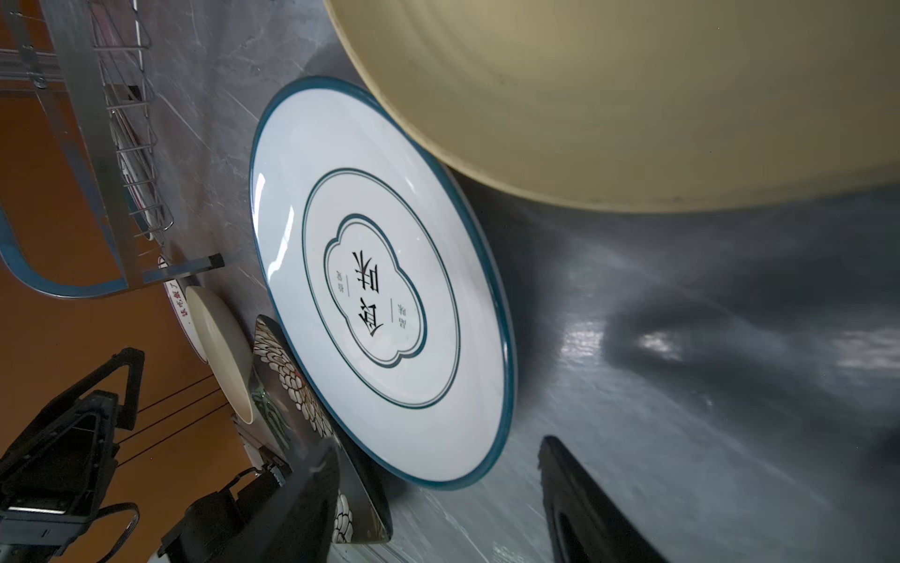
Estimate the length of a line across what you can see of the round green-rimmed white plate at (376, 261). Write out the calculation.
Actual size ≈ 18.1 cm
Edges: (298, 80), (468, 484)
Size in the image = √((468 − 298)² + (484 − 80)²) = 438 px
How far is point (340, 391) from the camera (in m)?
0.230
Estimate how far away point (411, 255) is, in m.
0.151
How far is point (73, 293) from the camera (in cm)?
29.5
